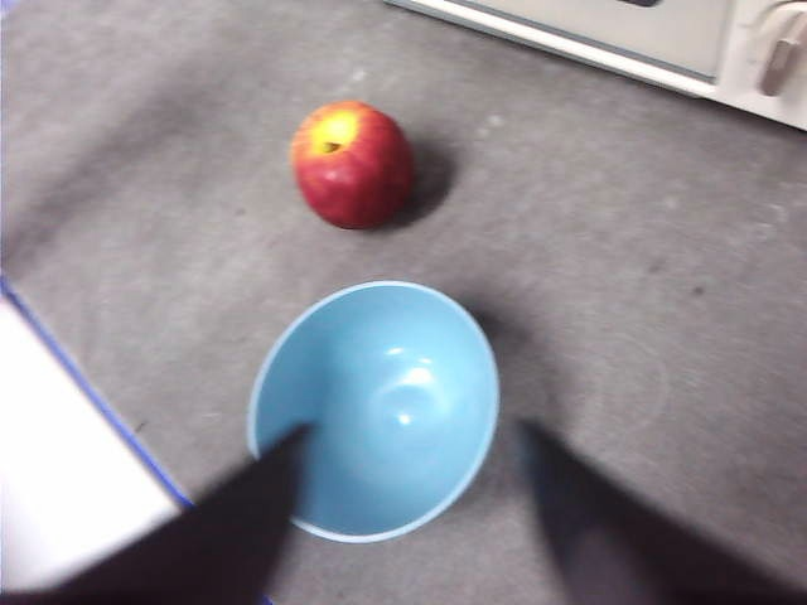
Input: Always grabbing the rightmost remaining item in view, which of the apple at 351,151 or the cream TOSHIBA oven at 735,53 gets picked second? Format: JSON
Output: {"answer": "the apple"}
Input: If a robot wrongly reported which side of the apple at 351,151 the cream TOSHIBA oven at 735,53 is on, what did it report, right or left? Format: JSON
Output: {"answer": "left"}
